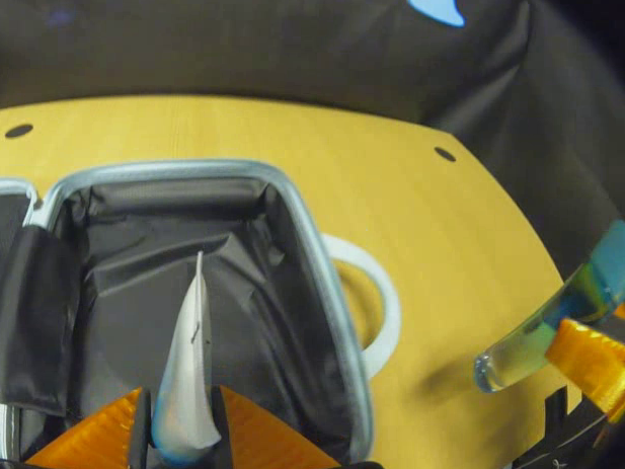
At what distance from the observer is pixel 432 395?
27.8 cm

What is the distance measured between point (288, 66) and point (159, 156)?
1.128 ft

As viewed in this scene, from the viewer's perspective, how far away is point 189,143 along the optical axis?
0.439 m

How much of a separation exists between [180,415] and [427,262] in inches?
14.67

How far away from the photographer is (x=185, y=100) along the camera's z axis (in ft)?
1.758

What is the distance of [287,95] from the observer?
61.4 cm

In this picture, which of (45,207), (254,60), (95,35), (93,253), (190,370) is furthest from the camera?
(254,60)

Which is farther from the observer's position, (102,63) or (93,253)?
(102,63)

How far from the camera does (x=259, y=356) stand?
24.2 centimetres

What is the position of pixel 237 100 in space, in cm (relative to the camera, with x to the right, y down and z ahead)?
(-12.5, -30.1, 58.2)

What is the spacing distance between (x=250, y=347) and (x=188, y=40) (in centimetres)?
55.6

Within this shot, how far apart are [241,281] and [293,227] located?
0.239 ft

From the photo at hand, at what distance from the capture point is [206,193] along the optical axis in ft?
0.955

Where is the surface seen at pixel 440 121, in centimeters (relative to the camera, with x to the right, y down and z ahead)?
(36.1, -32.6, 76.0)

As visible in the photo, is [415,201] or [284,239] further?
[415,201]

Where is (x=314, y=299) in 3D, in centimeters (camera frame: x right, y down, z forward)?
(0.3, 5.3, 23.8)

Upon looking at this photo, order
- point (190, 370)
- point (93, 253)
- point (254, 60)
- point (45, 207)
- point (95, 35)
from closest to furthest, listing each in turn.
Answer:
point (190, 370), point (45, 207), point (93, 253), point (95, 35), point (254, 60)

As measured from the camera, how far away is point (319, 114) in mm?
622

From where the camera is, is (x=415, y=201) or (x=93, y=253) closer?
(x=93, y=253)

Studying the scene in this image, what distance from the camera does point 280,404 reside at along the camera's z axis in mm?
217

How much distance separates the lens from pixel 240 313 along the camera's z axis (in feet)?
0.868

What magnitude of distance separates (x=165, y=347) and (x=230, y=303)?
72 millimetres

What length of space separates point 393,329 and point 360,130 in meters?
0.487
